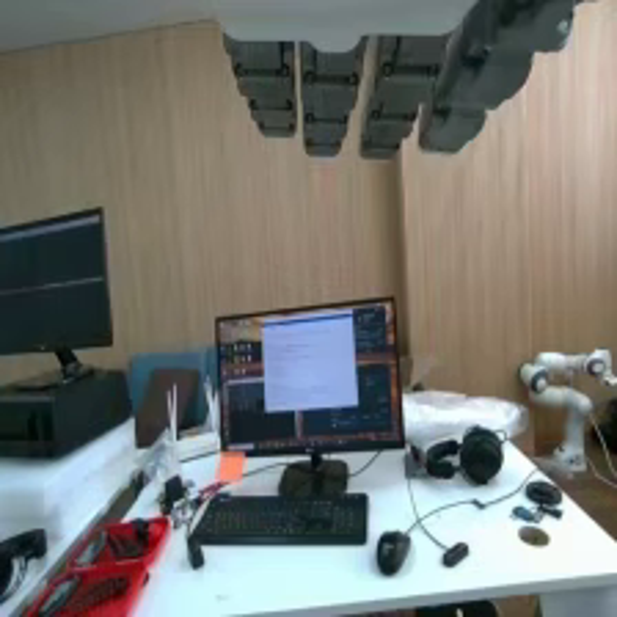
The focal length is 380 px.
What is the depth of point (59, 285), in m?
1.194
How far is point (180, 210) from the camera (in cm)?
269.9
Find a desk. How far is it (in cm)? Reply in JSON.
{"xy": [309, 566], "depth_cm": 82.0}
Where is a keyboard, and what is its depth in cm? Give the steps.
Pixel: (276, 519)
Edge pixels: (199, 521), (364, 519)
Size in the image = √((364 − 199)² + (521 − 519)²) = 165 px
True size ≈ 42.6 cm
Distance from the camera = focal length × true size ÷ size in the image = 380 × 42.6 ÷ 165 = 98.1 cm
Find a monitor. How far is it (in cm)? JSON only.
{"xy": [309, 373], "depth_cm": 108.9}
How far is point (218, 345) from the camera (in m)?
1.138
